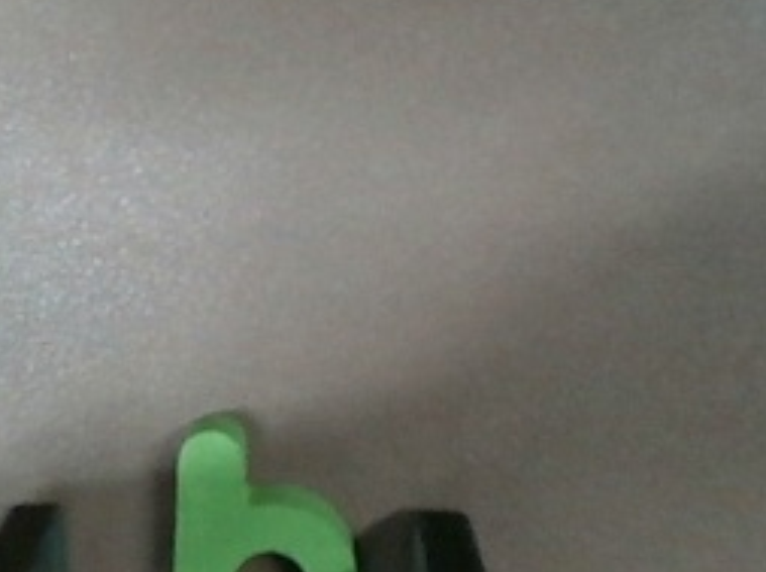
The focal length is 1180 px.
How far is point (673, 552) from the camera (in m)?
0.16
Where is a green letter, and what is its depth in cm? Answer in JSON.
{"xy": [234, 525], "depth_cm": 15.1}
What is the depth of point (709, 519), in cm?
15.6
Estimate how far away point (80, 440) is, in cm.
15.8
